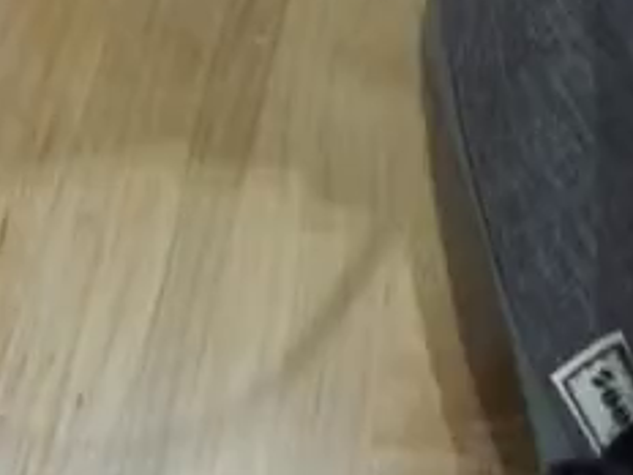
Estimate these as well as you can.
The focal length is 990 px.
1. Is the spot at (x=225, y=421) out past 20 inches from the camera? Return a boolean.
false
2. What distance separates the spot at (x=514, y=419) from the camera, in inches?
10 inches
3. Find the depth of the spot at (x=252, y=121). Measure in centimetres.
30 centimetres
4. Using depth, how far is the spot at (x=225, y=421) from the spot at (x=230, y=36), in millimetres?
122 millimetres
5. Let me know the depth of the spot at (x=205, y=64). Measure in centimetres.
31 centimetres
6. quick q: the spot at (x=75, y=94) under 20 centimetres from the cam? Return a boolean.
false
